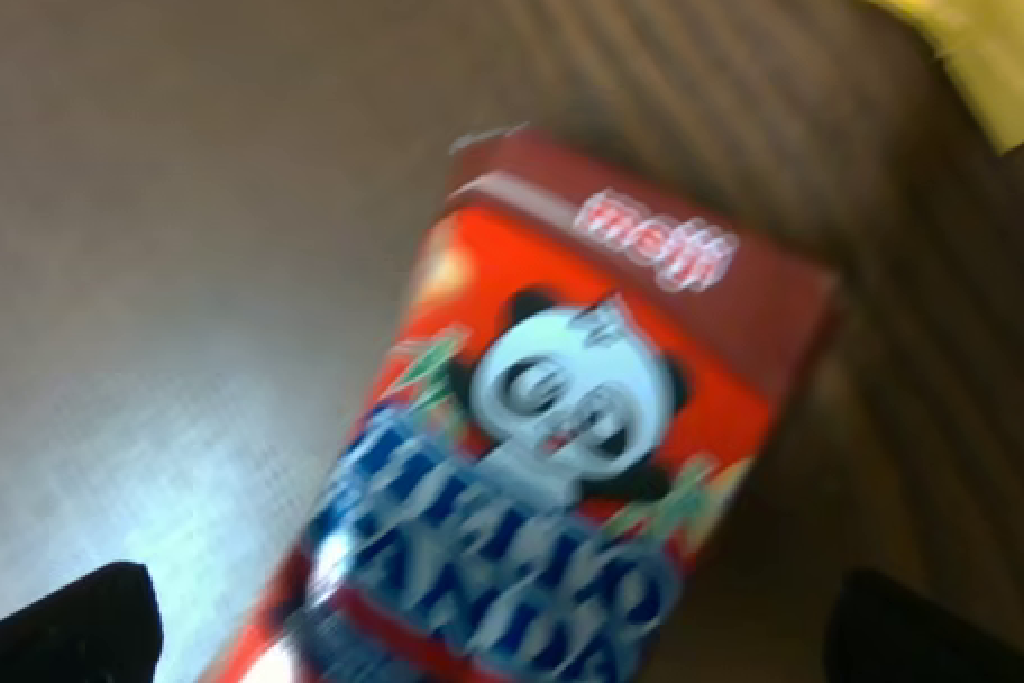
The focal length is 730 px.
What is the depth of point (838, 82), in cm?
16.2
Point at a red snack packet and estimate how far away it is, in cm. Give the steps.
Location: (611, 324)
Edges: (353, 438), (676, 601)
Apparent size = sqrt((676 - 353)**2 + (601 - 438)**2) = 362 px
Real size ~ 5.5 cm
Distance = focal length * real size / apparent size = 730 * 5.5 / 362 = 11.1 cm
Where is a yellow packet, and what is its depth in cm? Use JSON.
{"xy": [1022, 7], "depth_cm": 13.9}
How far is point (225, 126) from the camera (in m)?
0.17
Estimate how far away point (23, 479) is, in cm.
16.4
